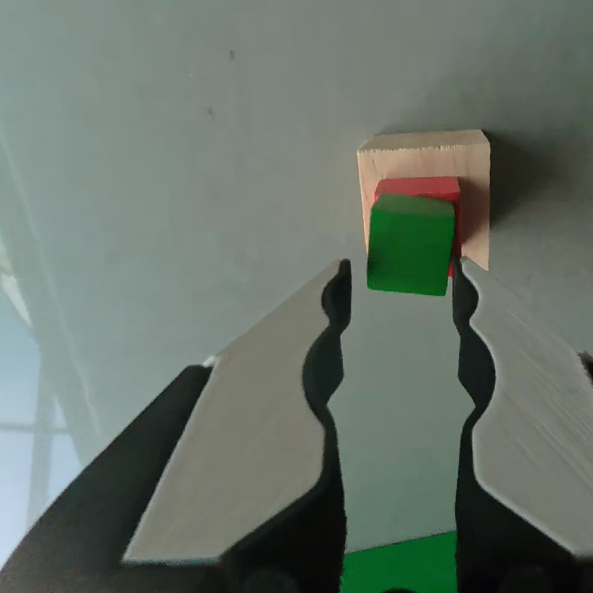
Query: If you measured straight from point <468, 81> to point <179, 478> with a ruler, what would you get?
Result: 20.4 centimetres
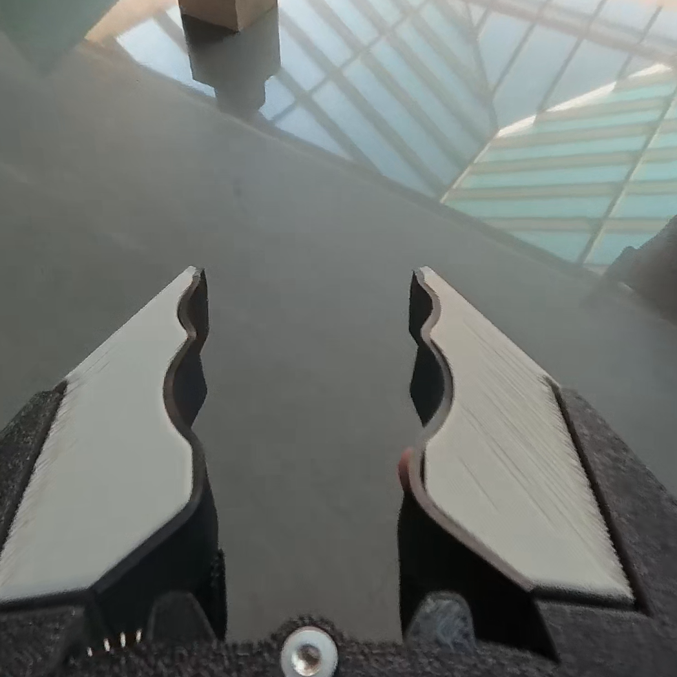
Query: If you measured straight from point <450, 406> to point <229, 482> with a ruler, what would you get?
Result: 11.4 centimetres
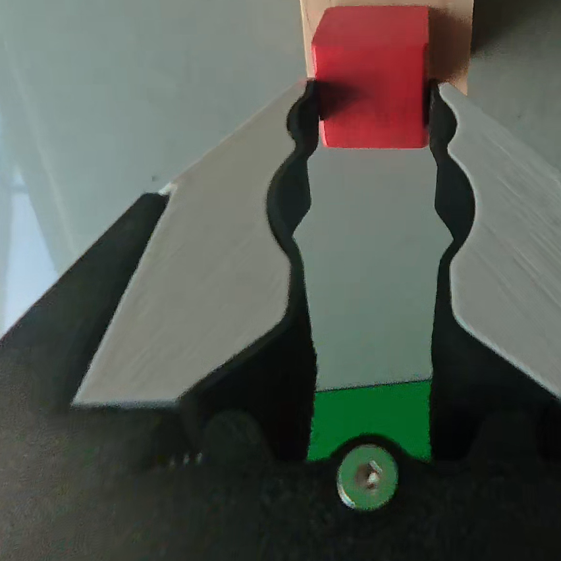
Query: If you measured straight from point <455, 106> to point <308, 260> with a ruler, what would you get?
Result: 18.4 centimetres
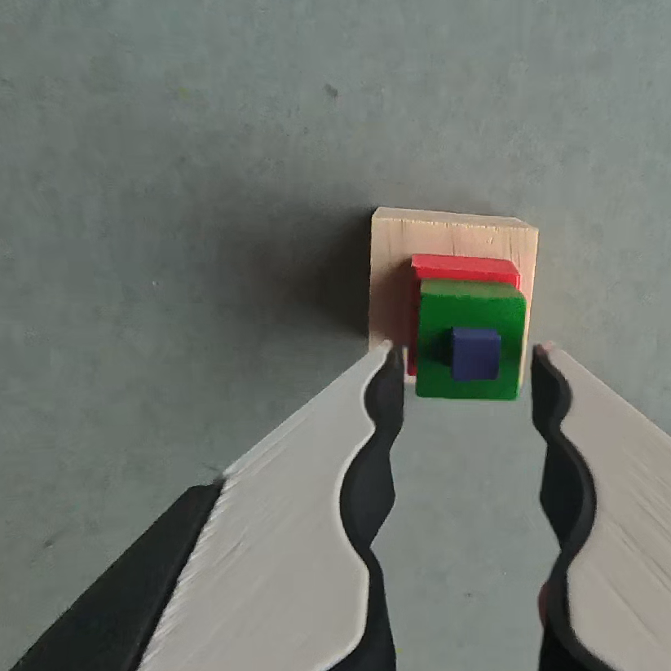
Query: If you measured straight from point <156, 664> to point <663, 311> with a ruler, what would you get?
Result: 23.3 centimetres
